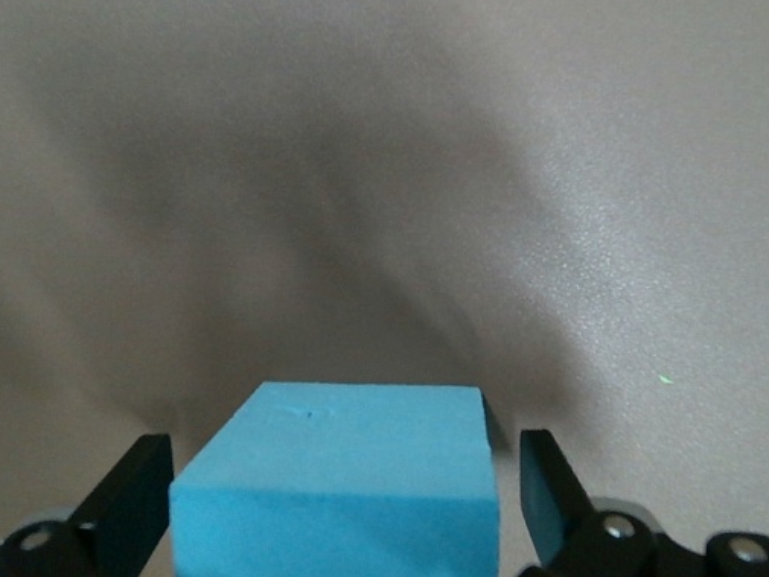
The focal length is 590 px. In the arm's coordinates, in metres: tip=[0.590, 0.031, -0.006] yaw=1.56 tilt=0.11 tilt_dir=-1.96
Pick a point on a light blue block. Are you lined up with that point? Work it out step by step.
Light blue block: at (337, 474)
Spot straight below the gripper: (348, 439)
Offset right in the picture: about 0.007 m
Offset up in the picture: about 0.018 m, after correcting for the viewing angle (in raw pixels, the point is below the landing spot)
Picture right, in the arm's axes = (cos(yaw), sin(yaw)) = (cos(1.56), sin(1.56)) = (0.011, 1.000)
Picture up, in the arm's axes = (-sin(yaw), cos(yaw)) = (-1.000, 0.011)
Move = offset right * picture right + offset up * picture up = 0.007 * (0.011, 1.000) + 0.018 * (-1.000, 0.011) = (-0.018, 0.007) m
New position = tip + move = (0.590, 0.031) + (-0.018, 0.007) = (0.572, 0.038) m
Length of the move = sqrt((-0.018)^2 + 0.007^2) = 0.019 m
Lined up (within 0.02 m)? 0.019 < 0.02, so yes
